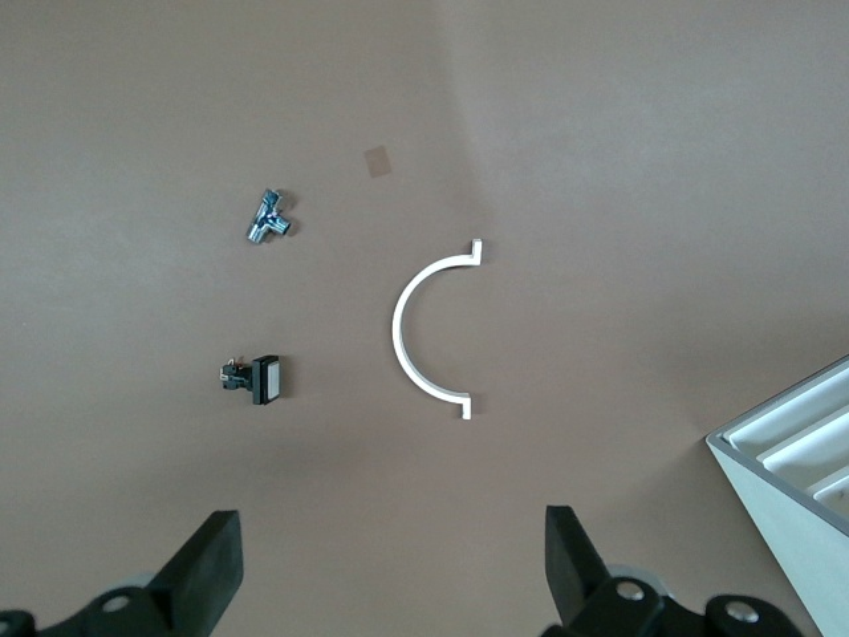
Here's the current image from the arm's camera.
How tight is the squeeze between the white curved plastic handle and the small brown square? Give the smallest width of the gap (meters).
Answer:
~0.107 m
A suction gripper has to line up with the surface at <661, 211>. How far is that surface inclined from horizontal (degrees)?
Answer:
~0 degrees
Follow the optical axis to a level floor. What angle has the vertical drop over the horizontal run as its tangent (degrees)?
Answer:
~83 degrees
